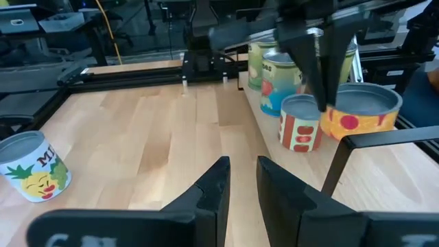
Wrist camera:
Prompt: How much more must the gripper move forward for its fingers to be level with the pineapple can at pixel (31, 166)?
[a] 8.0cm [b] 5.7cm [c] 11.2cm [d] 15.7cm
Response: [d]

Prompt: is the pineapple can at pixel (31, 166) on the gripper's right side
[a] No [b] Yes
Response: [a]

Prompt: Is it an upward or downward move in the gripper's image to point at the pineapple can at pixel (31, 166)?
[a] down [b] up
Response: [a]

